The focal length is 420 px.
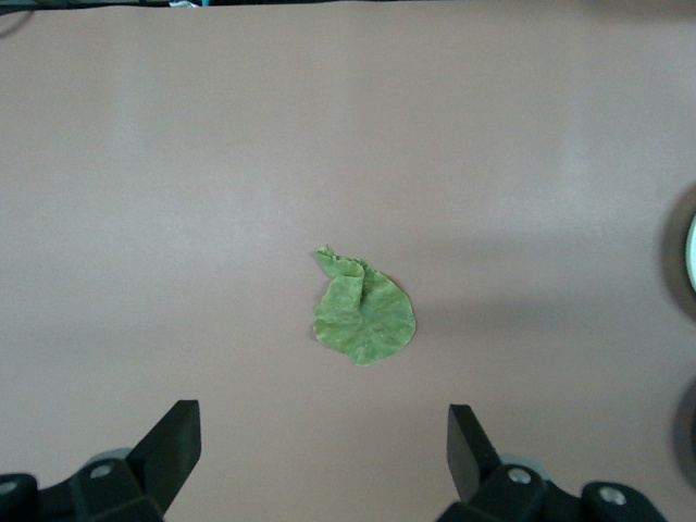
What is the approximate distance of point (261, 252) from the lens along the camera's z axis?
0.487 meters

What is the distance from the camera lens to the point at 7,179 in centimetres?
48.1

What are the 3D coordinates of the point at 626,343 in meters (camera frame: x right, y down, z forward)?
(0.325, 0.091, 0.493)

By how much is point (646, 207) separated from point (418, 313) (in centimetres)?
29.2

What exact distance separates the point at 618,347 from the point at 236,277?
456mm

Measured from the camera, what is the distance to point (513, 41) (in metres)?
0.471

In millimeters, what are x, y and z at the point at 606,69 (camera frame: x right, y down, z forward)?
(289, -223, 473)

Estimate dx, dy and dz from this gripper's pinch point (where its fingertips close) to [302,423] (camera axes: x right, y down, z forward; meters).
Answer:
(-0.047, 0.126, 0.336)

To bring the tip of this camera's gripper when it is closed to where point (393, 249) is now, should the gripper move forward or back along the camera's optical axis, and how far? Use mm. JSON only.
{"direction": "forward", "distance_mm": 322}

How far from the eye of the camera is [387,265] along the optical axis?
48.8cm

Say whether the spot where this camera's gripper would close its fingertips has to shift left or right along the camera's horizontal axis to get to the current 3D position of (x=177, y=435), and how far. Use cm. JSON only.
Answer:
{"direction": "left", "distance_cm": 4.4}

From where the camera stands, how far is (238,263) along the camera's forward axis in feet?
1.600

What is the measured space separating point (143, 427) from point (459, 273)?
1.373 ft

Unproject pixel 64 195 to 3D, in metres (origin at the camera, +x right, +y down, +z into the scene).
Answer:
(-0.331, -0.081, 0.482)

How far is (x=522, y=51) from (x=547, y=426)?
0.437 m

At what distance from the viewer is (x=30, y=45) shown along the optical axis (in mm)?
471

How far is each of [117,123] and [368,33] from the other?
302mm

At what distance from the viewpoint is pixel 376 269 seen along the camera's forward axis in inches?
19.21

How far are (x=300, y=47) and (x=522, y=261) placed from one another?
0.351m

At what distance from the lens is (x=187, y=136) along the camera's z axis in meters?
0.478

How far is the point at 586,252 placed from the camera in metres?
0.486

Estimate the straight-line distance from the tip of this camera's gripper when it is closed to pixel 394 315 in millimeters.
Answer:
328
